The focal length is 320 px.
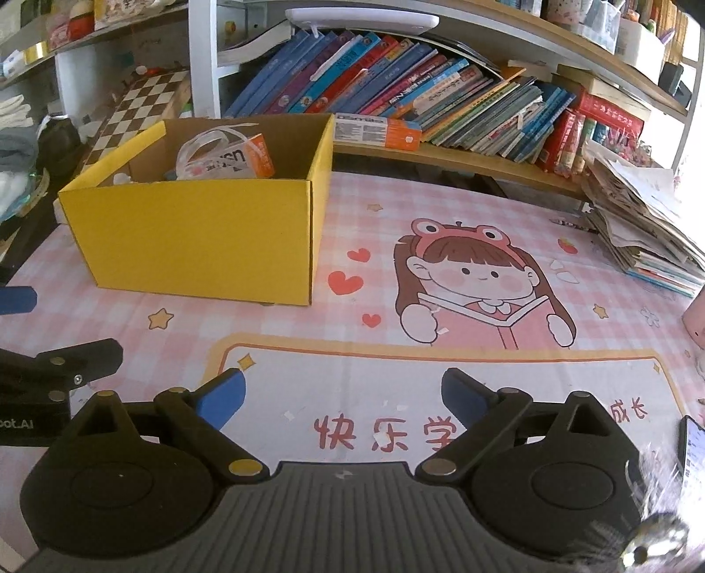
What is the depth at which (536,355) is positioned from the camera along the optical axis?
26.9 cm

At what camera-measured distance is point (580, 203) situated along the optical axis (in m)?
0.544

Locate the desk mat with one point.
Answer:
(441, 379)

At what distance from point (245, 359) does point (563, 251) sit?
452 millimetres

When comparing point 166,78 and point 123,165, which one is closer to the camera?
point 123,165

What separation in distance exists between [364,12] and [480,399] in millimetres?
474

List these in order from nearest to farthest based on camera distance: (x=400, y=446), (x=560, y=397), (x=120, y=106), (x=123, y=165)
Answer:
(x=400, y=446), (x=560, y=397), (x=123, y=165), (x=120, y=106)

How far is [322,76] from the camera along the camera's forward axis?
47.7 cm

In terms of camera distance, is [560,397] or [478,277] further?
[478,277]

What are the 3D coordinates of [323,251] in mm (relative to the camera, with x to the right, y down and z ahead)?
(-18, -46, 354)

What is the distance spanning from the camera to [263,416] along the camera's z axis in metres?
0.216

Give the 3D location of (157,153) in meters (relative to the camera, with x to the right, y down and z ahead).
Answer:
(-0.246, -0.189, 0.364)

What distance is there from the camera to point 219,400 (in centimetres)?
10.1

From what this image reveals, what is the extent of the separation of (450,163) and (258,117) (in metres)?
0.322

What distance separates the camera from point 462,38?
0.504 m

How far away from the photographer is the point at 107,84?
0.563m

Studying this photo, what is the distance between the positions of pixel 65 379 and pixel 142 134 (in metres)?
0.358

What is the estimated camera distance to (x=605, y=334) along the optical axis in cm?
29.1
